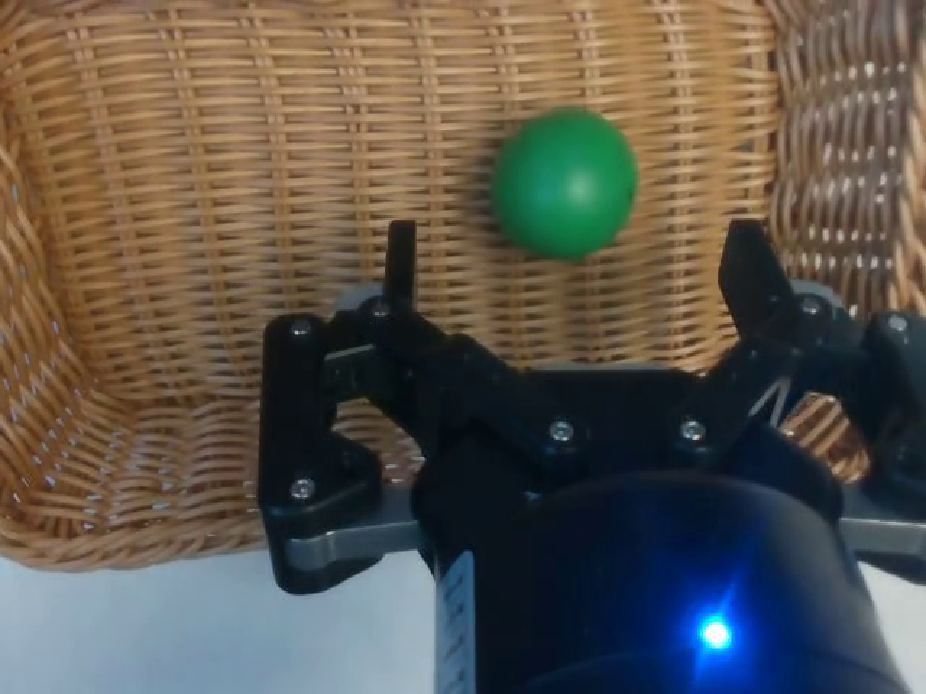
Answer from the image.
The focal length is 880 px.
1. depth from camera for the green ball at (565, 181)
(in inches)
10.1 inches
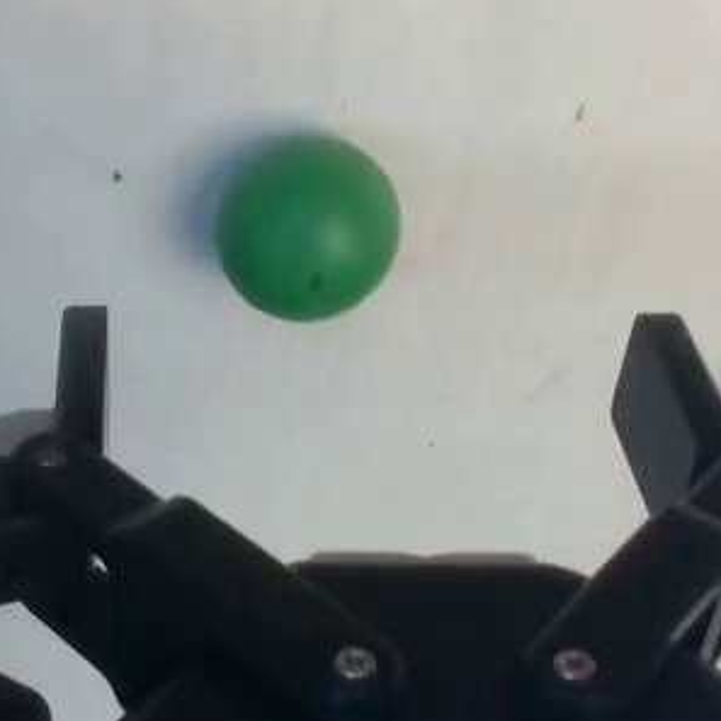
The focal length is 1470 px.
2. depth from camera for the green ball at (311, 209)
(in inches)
13.3 inches
